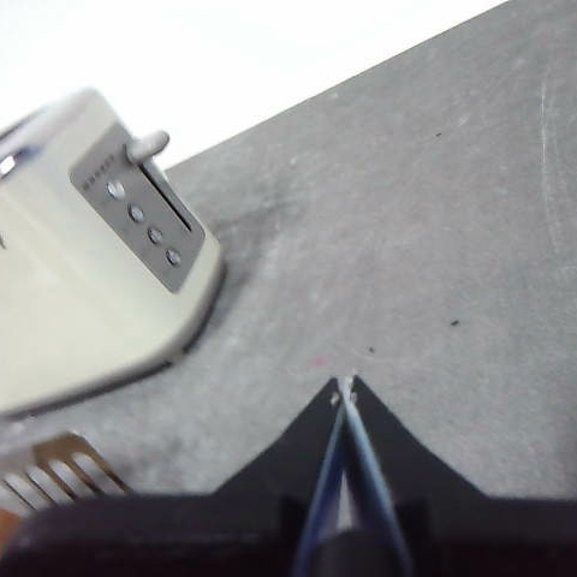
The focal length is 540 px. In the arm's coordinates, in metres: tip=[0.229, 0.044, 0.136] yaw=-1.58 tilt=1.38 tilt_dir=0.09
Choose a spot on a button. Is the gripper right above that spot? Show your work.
Button: pixel (117, 189)
Going straight down, the gripper lands: below the picture
Gap right in the picture ≈ -0.167 m
Gap up in the picture ≈ 0.262 m
Picture right, in the arm's axes = (cos(yaw), sin(yaw)) = (cos(-1.58), sin(-1.58)) = (-0.009, -1.000)
Picture up, in the arm's axes = (-sin(yaw), cos(yaw)) = (1.000, -0.009)
Move = gap right × picture right + gap up × picture up = -0.167 × (-0.009, -1.000) + 0.262 × (1.000, -0.009) = (0.264, 0.165) m
Goal = tip + move = (0.229, 0.044) + (0.264, 0.165) = (0.493, 0.209) m
Length of the move = √(0.264² + 0.165²) = 0.311 m
Lined up (within 0.02 m)? 0.311 ≥ 0.02, so no
